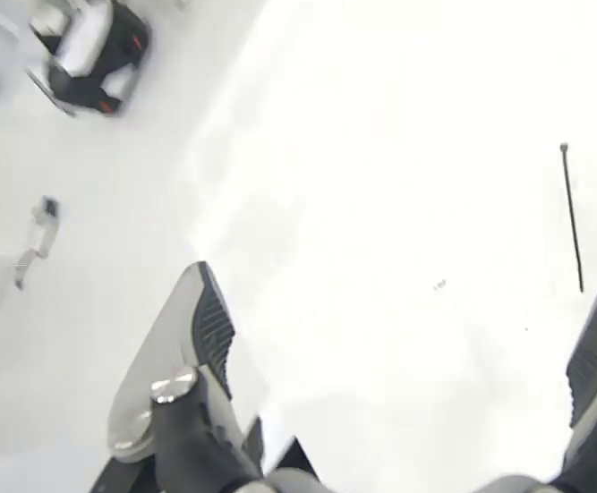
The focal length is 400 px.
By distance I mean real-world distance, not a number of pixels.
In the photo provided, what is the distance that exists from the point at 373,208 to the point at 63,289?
313.9 cm

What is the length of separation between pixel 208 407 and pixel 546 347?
243 mm

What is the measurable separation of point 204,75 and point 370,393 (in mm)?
2262

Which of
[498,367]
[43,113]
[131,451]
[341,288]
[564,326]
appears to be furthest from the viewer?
[43,113]

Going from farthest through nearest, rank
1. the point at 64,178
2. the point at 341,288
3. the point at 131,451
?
1. the point at 64,178
2. the point at 341,288
3. the point at 131,451

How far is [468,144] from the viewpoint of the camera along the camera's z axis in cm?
30.9

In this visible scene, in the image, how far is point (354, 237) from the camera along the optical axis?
388mm

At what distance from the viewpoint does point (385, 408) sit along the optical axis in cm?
33.0

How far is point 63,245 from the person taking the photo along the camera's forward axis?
10.779ft

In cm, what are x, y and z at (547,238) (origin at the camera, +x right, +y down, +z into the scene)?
(17.7, -0.5, 24.9)

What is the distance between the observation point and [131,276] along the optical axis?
98.34 inches

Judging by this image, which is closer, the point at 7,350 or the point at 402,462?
the point at 402,462

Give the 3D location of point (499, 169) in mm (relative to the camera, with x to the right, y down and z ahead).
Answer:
(159, -61, 285)

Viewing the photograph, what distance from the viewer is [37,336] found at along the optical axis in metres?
3.26

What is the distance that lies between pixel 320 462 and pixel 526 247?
0.873ft

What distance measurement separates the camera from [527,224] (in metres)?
0.26

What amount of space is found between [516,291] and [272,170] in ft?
1.07

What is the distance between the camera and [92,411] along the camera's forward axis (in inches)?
98.43

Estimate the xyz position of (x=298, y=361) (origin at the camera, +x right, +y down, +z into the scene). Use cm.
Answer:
(0.5, 11.6, 41.7)

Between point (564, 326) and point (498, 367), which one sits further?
point (498, 367)

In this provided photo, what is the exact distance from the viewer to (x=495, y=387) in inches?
10.30

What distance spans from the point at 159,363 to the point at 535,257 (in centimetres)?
25.2

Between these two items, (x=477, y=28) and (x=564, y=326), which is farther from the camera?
(x=477, y=28)
